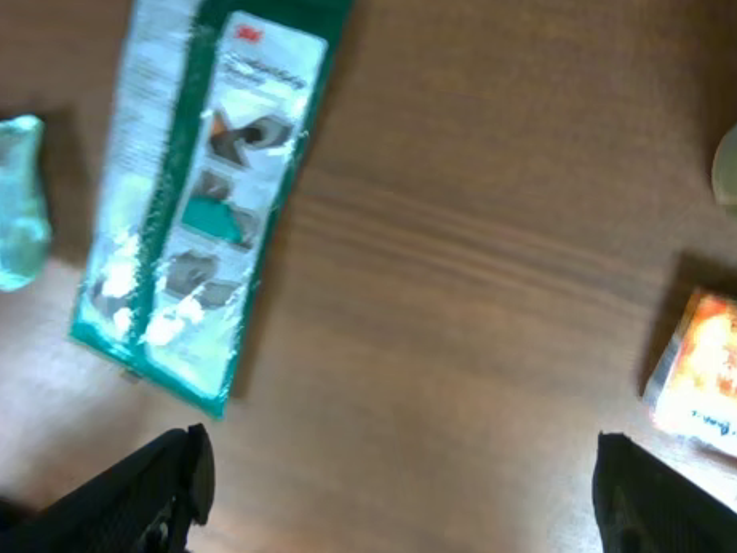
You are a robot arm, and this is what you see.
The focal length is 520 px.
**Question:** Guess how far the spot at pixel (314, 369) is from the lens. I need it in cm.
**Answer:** 35.2 cm

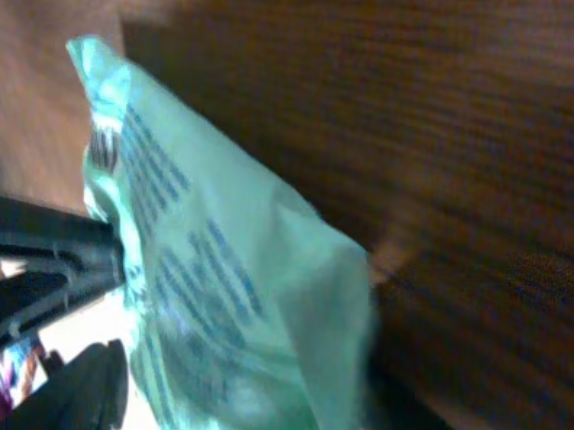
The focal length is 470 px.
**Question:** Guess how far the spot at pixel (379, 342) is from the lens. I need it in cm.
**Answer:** 9.4 cm

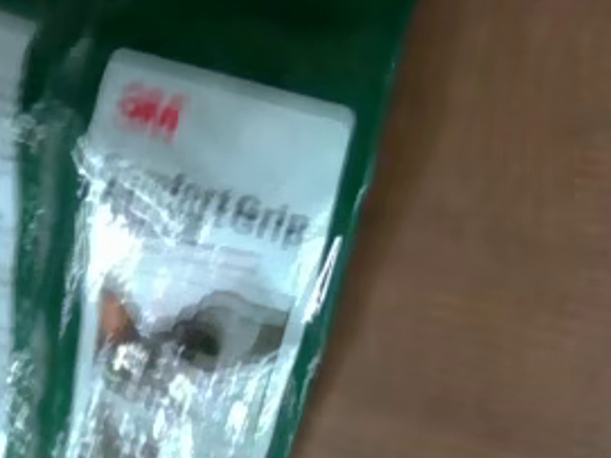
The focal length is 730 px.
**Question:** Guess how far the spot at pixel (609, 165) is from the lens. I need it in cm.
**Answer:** 14.6 cm

